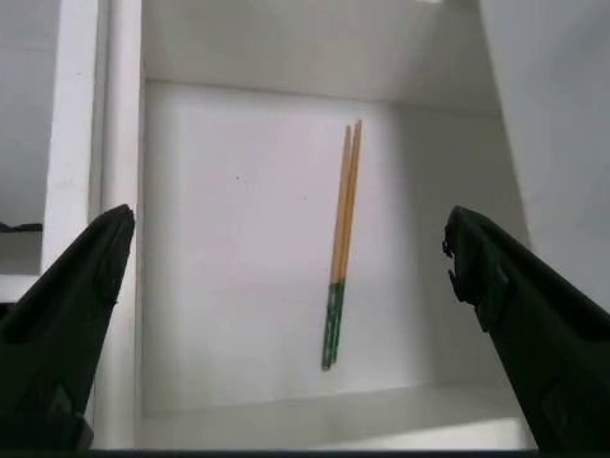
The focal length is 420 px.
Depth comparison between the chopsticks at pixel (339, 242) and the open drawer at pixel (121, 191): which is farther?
the chopsticks
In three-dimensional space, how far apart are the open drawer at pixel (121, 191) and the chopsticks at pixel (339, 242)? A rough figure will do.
about 9 inches
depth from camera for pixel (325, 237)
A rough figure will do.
about 15 inches
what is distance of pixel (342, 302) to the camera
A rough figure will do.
about 14 inches
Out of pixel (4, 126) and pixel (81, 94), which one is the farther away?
pixel (4, 126)
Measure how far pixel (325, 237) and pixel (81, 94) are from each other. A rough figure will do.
about 10 inches
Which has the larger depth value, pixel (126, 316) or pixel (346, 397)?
pixel (346, 397)
